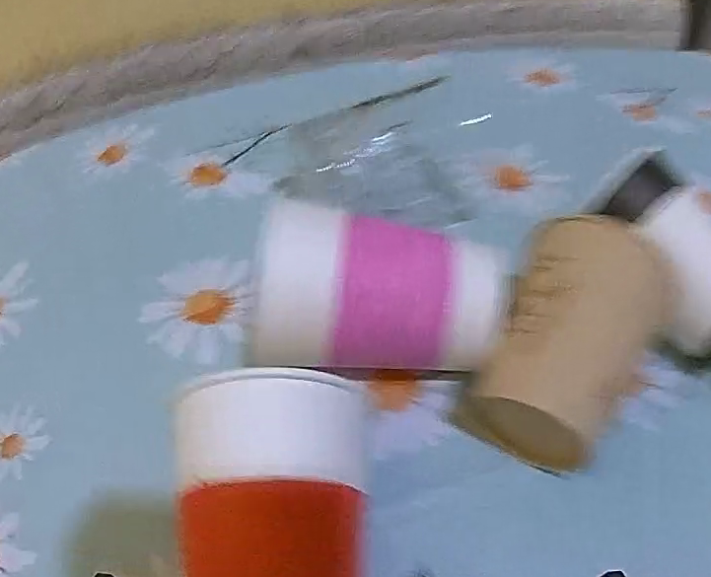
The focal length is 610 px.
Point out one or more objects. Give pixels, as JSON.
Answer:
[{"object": "clear glass", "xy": [370, 172]}]

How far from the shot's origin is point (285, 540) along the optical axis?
160mm

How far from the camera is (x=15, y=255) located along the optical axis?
0.32 m

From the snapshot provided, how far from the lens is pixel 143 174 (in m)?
0.35

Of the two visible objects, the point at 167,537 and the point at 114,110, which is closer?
the point at 167,537

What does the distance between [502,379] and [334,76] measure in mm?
286

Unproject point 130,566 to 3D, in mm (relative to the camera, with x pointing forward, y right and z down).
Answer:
(208, -90, 105)

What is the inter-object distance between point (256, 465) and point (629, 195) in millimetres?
190

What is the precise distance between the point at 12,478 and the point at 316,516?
0.516ft

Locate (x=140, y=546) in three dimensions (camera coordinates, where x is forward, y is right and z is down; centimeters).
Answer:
(21.3, -8.6, 9.9)

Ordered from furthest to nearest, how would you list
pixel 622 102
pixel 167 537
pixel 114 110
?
pixel 114 110, pixel 622 102, pixel 167 537

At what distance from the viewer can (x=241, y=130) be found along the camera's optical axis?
37.8cm

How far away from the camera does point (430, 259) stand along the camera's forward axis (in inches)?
8.94

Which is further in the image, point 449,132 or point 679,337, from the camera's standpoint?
point 449,132

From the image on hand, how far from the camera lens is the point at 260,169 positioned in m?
0.35

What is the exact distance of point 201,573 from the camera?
0.16 meters

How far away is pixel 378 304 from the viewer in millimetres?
220

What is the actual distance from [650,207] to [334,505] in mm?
183
